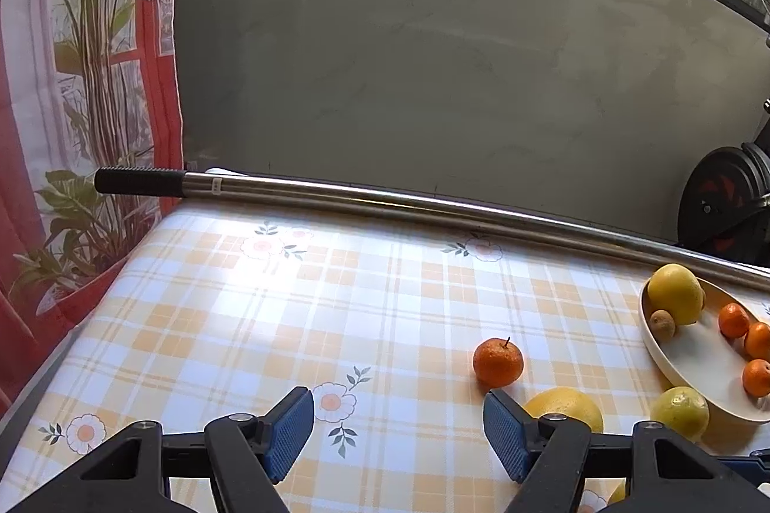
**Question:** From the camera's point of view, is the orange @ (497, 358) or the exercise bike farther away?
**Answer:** The exercise bike

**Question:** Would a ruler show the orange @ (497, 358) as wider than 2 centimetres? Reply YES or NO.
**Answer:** YES

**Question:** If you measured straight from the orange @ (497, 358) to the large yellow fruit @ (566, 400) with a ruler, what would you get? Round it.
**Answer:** 6 centimetres

